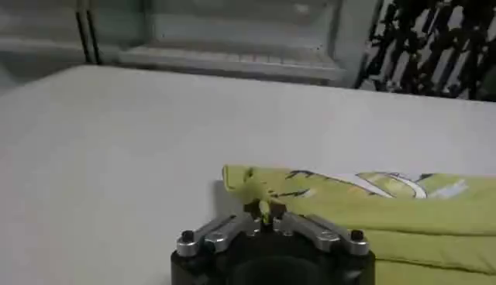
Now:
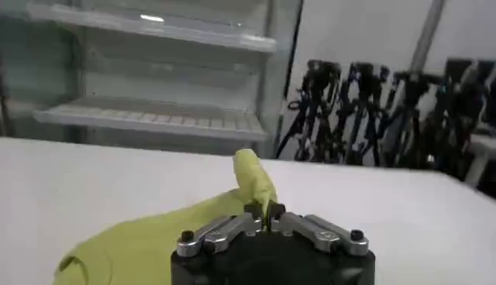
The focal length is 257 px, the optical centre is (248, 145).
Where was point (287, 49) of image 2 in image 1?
out of view
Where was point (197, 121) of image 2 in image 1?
[267, 58]
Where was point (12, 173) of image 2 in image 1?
[126, 94]
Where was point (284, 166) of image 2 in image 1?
[383, 96]
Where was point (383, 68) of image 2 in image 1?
out of view
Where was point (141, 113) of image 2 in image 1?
[212, 52]
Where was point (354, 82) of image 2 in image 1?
[458, 7]
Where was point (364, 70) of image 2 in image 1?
out of view
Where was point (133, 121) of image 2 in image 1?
[207, 60]
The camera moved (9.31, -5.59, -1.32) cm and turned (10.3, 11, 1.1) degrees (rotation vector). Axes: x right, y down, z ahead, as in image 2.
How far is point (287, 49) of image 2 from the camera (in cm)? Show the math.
Same point in image 1: out of view, so can't triangulate
Depth ≈ 93.5 cm
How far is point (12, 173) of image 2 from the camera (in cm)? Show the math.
Same point in image 1: (126, 94)
Lens distortion: small
Without the rotation = (126, 94) rotated by (-10.3, -11, -1.1) degrees = (61, 141)
Parallax in x = 61 - 12 = 49 px
Pixels from centre = 61 - 248 = -187 px
Depth = (focal length × move right - pixels from centre × move ahead) / parallax = (257 × 9.31 - (-187) × (-1.32)) / 49 = (2392.67 - 246.84) / 49 = 2145.83 / 49 = 43.8 cm
